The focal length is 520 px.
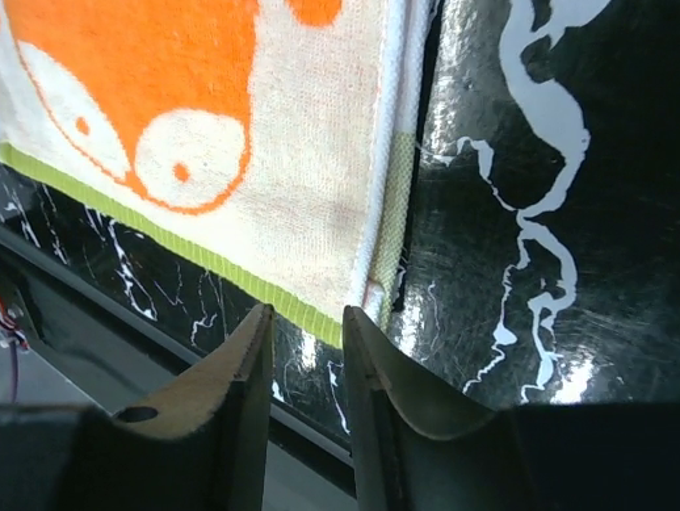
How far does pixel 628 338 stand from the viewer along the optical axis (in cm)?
14.0

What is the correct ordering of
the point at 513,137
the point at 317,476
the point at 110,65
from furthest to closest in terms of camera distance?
the point at 317,476
the point at 110,65
the point at 513,137

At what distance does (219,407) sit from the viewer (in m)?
0.08

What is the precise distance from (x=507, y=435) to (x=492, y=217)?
11.7 centimetres

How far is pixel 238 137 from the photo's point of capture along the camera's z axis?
18.0 centimetres

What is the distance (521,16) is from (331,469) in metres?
0.23

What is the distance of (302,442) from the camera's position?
0.913 feet

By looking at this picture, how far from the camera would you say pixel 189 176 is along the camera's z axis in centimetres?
20.7

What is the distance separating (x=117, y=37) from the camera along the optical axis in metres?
0.19

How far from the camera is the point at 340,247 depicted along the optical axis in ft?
0.58

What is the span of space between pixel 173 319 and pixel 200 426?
0.24m

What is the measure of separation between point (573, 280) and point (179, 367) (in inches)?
9.83

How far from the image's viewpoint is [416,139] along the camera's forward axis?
0.15m

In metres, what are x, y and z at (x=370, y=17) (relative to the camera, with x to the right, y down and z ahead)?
(0.008, -0.061, 0.131)

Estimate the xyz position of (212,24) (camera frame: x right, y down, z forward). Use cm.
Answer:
(-4.1, -7.4, 16.2)

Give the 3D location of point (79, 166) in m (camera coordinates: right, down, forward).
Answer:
(-0.134, -0.046, 0.256)

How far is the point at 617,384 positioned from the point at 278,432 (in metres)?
0.19

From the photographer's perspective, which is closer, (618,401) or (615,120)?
(615,120)

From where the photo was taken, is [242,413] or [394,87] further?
[394,87]

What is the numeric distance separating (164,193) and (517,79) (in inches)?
6.16

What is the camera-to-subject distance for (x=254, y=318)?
130mm

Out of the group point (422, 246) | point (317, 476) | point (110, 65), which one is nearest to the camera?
point (422, 246)

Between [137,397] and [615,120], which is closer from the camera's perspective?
[615,120]
